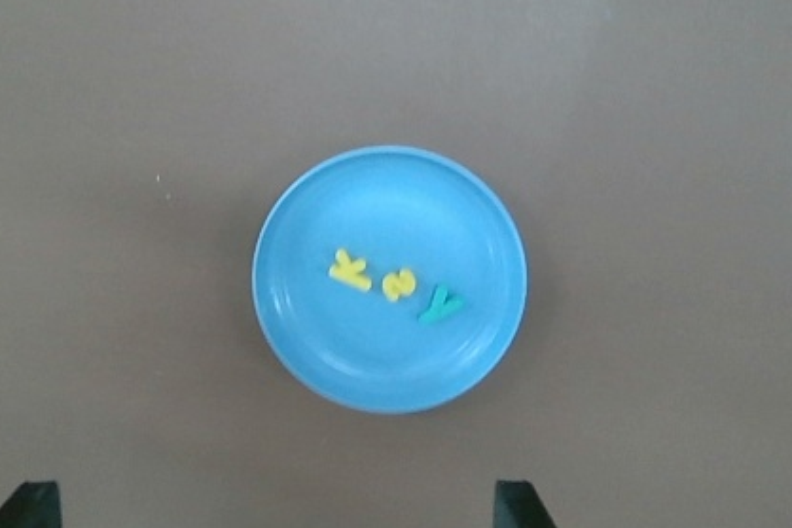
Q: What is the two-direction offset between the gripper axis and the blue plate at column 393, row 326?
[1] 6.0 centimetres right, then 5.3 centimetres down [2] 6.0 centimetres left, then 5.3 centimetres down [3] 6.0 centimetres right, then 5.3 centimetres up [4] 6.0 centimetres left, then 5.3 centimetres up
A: 1
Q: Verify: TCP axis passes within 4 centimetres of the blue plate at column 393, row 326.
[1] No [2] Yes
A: 1
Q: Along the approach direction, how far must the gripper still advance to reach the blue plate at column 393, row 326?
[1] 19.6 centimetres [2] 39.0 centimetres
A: 2
